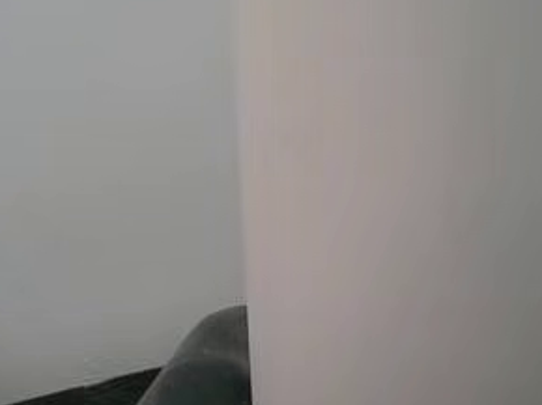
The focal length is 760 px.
Pixel (193, 394) and pixel (303, 193): distance?
(A) 2.2 centimeters
(B) 1.1 centimeters
(C) 0.3 centimeters
(D) 0.6 centimeters
Answer: A
Camera-to-pixel (428, 325) range?
(A) 5.4 centimeters
(B) 3.0 centimeters
(C) 9.7 centimeters
Answer: A
How far away from the viewer does pixel (483, 247) sit?
(A) 8.7 centimeters
(B) 14.4 centimeters
(C) 5.2 centimeters
Answer: C
For the log: distance between pixel (363, 325) and pixel (483, 247)?
Answer: 1.0 centimeters
